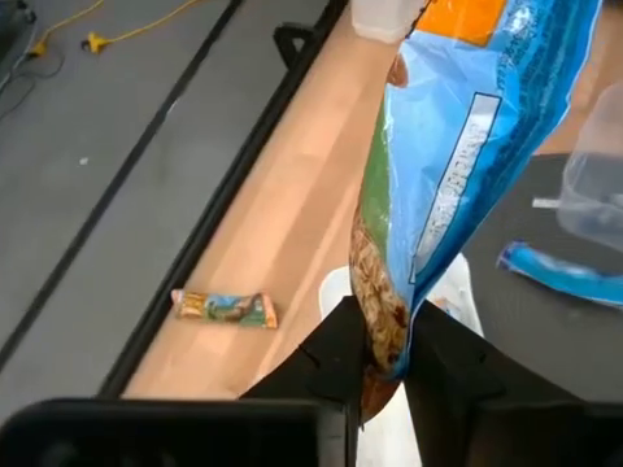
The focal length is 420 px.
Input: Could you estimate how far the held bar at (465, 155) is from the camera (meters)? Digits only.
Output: 0.074
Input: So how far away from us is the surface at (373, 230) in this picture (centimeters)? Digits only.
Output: 8.7
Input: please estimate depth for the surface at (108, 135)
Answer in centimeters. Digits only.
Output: 213.1
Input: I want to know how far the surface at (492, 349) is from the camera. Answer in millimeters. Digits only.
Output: 72
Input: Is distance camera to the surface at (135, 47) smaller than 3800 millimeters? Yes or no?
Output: Yes.
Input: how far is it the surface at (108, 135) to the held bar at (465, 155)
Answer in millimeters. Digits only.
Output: 2354
